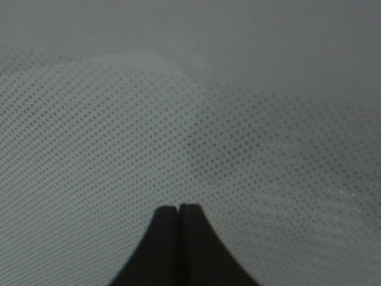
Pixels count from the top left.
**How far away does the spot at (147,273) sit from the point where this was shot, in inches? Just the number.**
3.3

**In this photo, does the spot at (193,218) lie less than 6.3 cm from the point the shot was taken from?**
No

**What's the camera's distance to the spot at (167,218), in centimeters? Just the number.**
10.7

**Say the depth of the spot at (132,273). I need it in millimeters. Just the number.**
83

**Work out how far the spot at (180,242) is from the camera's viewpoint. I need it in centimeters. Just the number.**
9.6

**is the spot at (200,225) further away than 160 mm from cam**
No

